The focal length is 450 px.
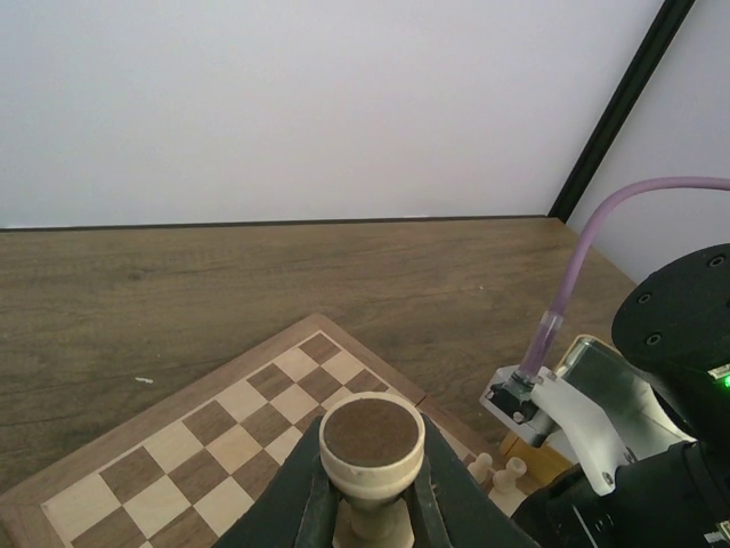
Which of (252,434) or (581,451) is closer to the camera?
(581,451)

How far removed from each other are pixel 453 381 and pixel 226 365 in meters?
0.230

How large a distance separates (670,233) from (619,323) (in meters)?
0.687

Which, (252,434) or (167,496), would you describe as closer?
(167,496)

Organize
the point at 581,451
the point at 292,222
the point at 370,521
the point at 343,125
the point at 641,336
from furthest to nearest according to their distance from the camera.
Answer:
the point at 292,222 > the point at 343,125 > the point at 581,451 > the point at 641,336 > the point at 370,521

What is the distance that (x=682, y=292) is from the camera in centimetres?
15.9

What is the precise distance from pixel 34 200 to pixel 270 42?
33.1 centimetres

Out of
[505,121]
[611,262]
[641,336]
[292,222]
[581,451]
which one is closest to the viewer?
[641,336]

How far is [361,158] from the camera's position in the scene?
2.150 ft

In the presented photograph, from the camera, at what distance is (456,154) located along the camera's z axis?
2.367 feet

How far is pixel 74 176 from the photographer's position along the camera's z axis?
517 millimetres

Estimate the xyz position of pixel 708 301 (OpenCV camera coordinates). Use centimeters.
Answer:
(11.3, 0.8, 14.6)

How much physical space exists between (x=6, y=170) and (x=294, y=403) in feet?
1.376

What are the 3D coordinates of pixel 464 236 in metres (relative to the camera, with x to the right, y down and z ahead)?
(0.153, -0.066, 0.721)

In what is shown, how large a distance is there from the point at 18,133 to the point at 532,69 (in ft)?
2.202

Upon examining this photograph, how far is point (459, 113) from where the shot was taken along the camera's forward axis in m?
0.672

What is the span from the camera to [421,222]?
0.727 metres

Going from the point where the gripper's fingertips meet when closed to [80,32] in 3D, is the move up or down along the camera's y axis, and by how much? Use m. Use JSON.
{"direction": "up", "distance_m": 0.276}

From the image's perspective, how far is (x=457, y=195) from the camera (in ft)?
2.565

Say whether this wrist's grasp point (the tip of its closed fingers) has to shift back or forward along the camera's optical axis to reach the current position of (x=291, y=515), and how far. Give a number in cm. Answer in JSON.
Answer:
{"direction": "back", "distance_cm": 3.9}

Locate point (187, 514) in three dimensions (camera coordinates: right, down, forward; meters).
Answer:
(-0.119, 0.155, 0.290)

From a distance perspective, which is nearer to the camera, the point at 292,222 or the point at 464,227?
the point at 292,222

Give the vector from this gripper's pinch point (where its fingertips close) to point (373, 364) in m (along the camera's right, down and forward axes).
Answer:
(0.003, 0.049, 0.335)

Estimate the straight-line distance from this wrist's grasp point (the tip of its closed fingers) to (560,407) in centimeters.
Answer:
15.8

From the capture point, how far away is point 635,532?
188 mm

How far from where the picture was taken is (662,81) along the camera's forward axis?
28.47 inches

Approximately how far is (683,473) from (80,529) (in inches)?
12.89
